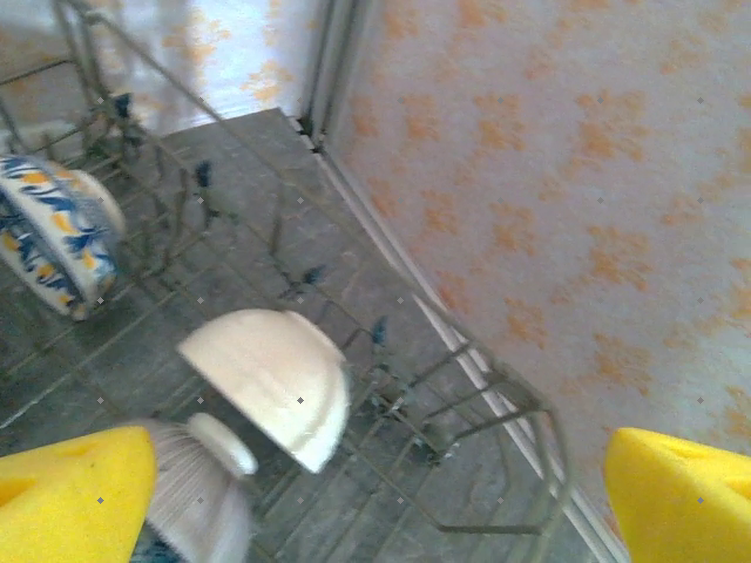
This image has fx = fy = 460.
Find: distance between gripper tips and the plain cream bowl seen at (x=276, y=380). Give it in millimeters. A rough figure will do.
160 mm.

